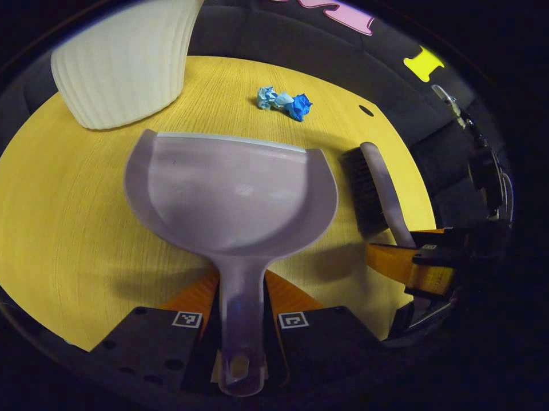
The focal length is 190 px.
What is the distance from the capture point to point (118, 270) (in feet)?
0.376

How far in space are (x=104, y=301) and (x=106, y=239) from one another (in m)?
0.076

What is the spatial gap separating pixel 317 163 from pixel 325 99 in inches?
11.74

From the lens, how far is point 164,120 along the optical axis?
20.0cm

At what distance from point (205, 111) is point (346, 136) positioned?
26.1cm

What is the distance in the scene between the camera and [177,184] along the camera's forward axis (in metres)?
0.162

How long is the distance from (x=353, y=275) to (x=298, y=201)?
128 mm

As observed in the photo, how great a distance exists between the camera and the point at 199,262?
14.9 cm

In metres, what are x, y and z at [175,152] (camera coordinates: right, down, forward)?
(-0.104, -0.066, 0.169)

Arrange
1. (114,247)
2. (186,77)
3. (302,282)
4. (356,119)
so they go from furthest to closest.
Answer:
(356,119) → (186,77) → (302,282) → (114,247)

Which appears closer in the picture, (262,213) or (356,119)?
(262,213)

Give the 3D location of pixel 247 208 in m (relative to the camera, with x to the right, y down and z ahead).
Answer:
(-0.027, 0.003, 0.180)

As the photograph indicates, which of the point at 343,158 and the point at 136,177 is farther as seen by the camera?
the point at 343,158

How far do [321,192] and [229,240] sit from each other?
0.111 m

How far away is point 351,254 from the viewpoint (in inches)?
8.33

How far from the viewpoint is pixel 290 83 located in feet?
1.149

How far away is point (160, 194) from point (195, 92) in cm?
23.4

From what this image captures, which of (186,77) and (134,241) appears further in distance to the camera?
(186,77)

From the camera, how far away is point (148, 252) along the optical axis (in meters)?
0.135

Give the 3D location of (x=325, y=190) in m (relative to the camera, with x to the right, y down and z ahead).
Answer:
(0.055, -0.018, 0.191)

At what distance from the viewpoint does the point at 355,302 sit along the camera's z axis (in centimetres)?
18.8

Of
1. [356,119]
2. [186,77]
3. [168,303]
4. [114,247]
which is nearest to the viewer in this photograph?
[168,303]

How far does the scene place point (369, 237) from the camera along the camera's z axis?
0.232 metres
